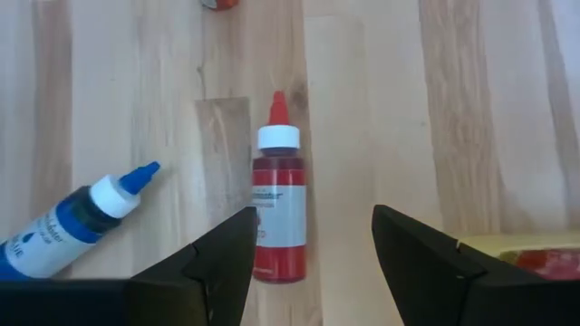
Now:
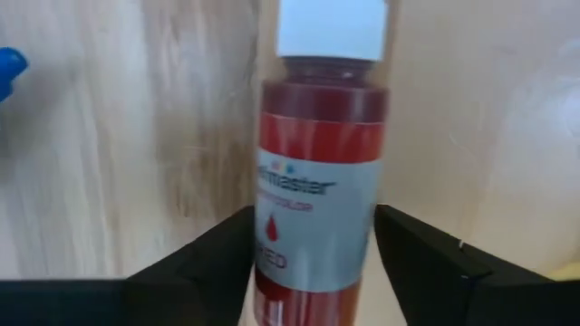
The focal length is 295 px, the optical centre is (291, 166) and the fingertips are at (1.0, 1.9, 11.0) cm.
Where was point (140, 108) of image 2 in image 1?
[199, 183]
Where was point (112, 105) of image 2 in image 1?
[187, 183]
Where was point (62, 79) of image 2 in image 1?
[167, 174]
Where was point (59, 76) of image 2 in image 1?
[166, 173]
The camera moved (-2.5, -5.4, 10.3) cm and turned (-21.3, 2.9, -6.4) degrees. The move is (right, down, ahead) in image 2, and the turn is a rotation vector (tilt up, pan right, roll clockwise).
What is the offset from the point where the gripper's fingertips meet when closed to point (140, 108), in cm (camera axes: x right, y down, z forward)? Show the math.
Match in image 1: (199, 183)
Lens distortion: small
Without the rotation = (199, 183) rotated by (21.3, -2.9, 6.4) degrees = (181, 57)
Shift in y = 57 - 108 = -51 px
Pixels from centre = 57 - 166 = -109 px
Depth = (focal length * move down - pixels from centre * move ahead) / shift = (295 * (-5.4) - (-109) * 10.3) / (-51) = (-1593 - (-1122.7)) / (-51) = -470.3 / (-51) = 9.2 cm
Right of the camera = (x - centre x) * depth / focal length = (140 - 291) * 9.2 / 295 = -4.7 cm
Down from the camera = (y - centre y) * depth / focal length = (108 - 166) * 9.2 / 295 = -1.8 cm
Offset = (right, down, depth) - fingertips = (-4.7, -1.8, 9.2) - (1.0, 1.9, 11.0) = (-5.7, -3.7, -1.8) cm
Between the fingers? no
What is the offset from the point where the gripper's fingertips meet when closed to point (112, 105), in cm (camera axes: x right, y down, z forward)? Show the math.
Match in image 1: (187, 183)
Lens distortion: small
Without the rotation = (187, 183) rotated by (21.3, -2.9, 6.4) degrees = (168, 56)
Shift in x = 168 - 112 = 56 px
Pixels from centre = 168 - 291 = -123 px
Depth = (focal length * move right - pixels from centre * move ahead) / shift = (295 * (-2.5) - (-123) * 10.3) / 56 = (-737.5 - (-1266.9)) / 56 = 529.4 / 56 = 9.5 cm
Right of the camera = (x - centre x) * depth / focal length = (112 - 291) * 9.5 / 295 = -5.8 cm
Down from the camera = (y - centre y) * depth / focal length = (105 - 166) * 9.5 / 295 = -2.0 cm
Offset = (right, down, depth) - fingertips = (-5.8, -2.0, 9.5) - (1.0, 1.9, 11.0) = (-6.8, -3.9, -1.5) cm
Between the fingers? no
